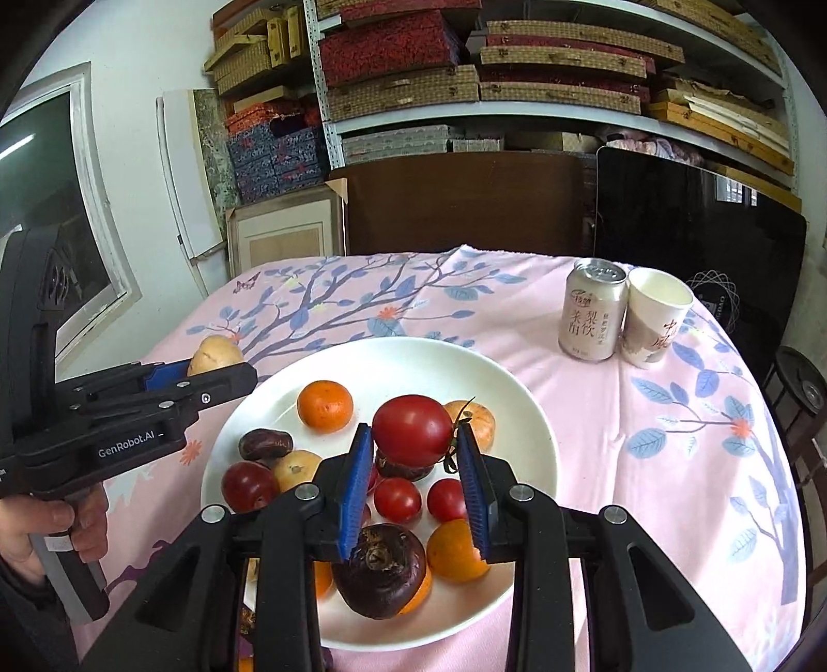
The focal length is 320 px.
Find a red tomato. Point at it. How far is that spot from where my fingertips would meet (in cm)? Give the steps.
Where the fingertips would meet: at (418, 440), depth ≈ 12.9 cm
Red tomato: at (412, 430), depth ≈ 11.8 cm
Ahead = object depth − fingertip depth = 11.8 − 12.9 = -1.1 cm
Right of the fingertips ≈ -0.2 cm
Down from the fingertips ≈ -0.7 cm
Straight-line distance = √(ahead² + right² + down²) = √((-1.1)² + (-0.2)² + (-0.7)²) = 1.3 cm
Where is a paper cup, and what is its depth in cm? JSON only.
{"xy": [654, 318], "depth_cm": 22.6}
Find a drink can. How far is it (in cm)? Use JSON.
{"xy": [592, 317], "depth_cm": 25.8}
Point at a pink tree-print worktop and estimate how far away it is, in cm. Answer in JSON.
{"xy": [645, 413], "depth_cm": 22.1}
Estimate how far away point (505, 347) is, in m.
0.32
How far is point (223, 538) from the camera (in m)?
0.06
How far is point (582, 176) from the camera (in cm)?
78.3
